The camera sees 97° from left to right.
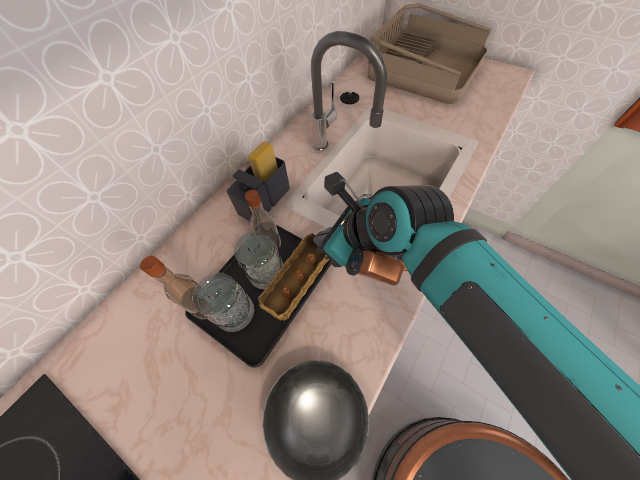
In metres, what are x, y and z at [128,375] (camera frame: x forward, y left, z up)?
(0.560, 0.379, -0.268)

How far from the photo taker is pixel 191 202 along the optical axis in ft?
2.442

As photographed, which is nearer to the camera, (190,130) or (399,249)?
(399,249)

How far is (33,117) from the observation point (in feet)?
1.355

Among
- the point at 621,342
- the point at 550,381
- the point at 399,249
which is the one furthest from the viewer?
the point at 621,342

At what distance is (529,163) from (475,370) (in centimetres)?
99.3

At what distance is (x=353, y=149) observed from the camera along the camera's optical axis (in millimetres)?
935

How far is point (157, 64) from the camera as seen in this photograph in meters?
0.522

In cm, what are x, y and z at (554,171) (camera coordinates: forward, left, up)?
(125.0, -103.7, 30.3)

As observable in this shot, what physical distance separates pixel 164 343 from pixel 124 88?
1.607 feet

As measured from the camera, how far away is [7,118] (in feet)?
1.283

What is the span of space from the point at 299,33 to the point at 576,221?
4.927 feet

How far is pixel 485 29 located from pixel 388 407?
1546 millimetres

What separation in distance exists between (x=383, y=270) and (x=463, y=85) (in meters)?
0.930

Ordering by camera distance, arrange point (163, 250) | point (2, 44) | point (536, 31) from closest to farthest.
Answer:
point (2, 44) < point (163, 250) < point (536, 31)

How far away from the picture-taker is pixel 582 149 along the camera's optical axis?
112.9 centimetres

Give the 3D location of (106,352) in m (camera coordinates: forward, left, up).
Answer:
(0.585, 0.442, -0.233)

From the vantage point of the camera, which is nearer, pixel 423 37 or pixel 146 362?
pixel 146 362

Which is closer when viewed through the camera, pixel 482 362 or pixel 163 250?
pixel 482 362

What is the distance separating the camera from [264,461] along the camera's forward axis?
0.481m

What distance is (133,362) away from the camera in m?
0.573

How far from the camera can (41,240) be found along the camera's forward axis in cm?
49.3

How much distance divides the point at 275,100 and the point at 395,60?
43.0 cm
